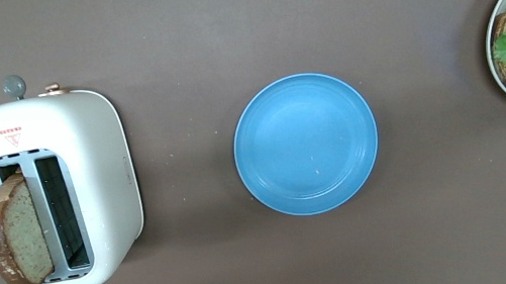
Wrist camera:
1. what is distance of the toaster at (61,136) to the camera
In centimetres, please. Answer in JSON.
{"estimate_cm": 40.1}
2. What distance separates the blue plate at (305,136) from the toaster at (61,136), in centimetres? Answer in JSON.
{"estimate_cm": 32.1}
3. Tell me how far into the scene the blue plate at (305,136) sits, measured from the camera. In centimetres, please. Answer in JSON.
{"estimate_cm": 55.1}
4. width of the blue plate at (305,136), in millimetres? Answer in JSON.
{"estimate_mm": 197}
